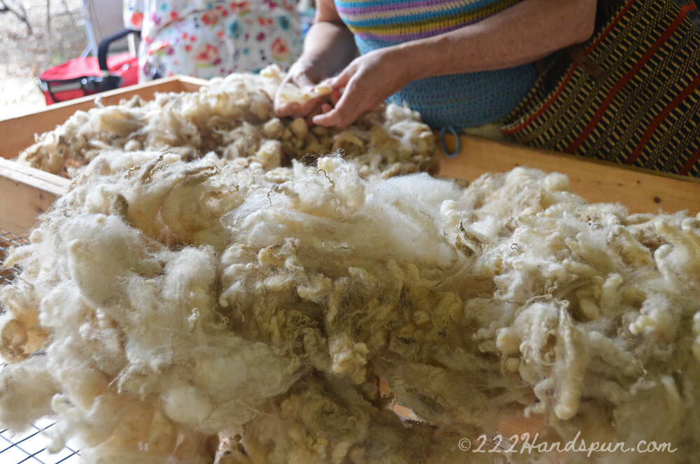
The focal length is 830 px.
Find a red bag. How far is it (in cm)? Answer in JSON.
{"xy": [87, 77], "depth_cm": 200.8}
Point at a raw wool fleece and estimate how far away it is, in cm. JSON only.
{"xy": [234, 132], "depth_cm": 116.4}
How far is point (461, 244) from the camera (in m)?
0.83
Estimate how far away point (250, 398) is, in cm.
75.3
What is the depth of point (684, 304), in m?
0.74
